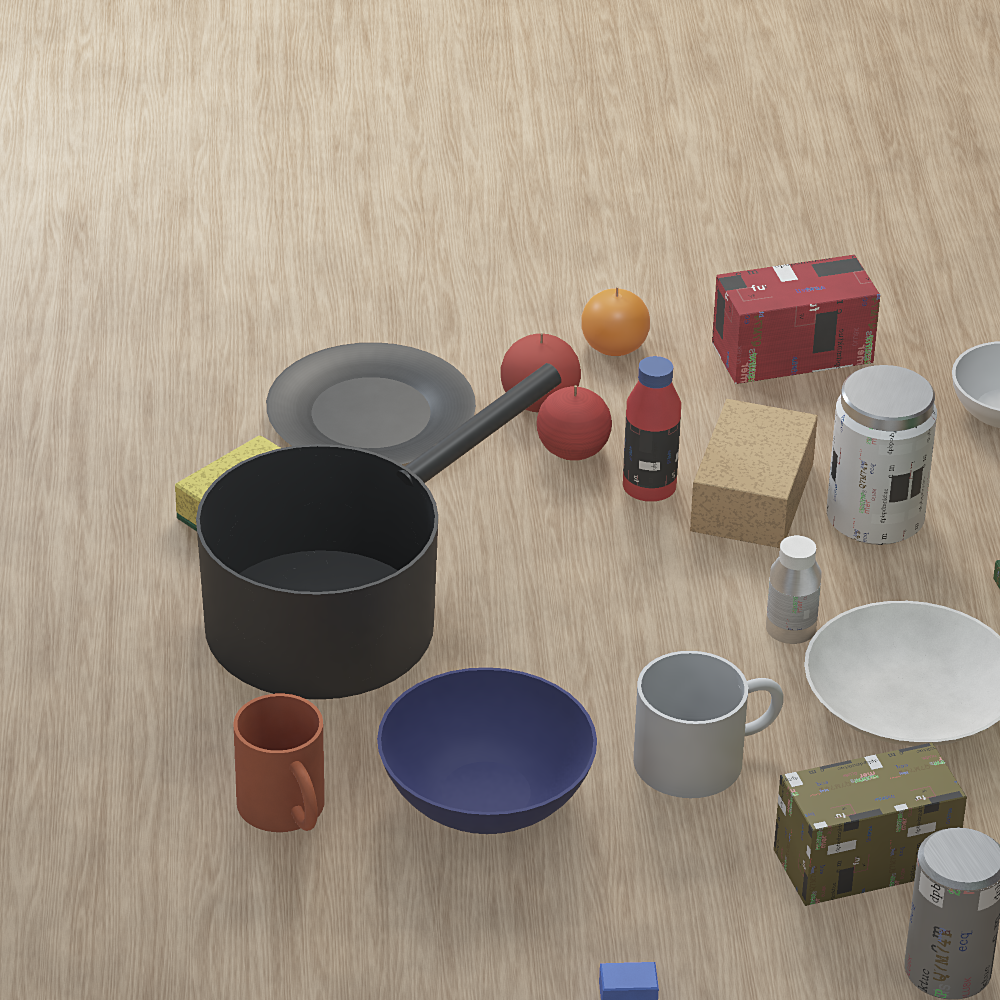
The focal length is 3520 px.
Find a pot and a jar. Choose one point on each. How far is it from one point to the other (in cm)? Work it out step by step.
Pot: pixel (331, 546), depth ~ 304.5 cm
Jar: pixel (881, 455), depth ~ 300.7 cm
Gap across the image ~ 47.8 cm
Depth gap = 304.5 - 300.7 = 3.8 cm
Distance = sqrt(gap across the image**2 + depth gap**2) = sqrt(47.8**2 + 3.8**2) = 48.0 cm
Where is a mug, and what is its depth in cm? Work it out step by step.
Location: (279, 763)
Edges: (276, 694), (282, 831)
Apparent size = sqrt((282 - 276)**2 + (831 - 694)**2) = 137 px
True size ~ 10.8 cm
Depth = focal length * true size / apparent size = 3520 * 10.8 / 137 = 277.5 cm
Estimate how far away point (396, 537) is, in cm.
300.9
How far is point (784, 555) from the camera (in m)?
2.924
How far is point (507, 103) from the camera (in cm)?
363.9
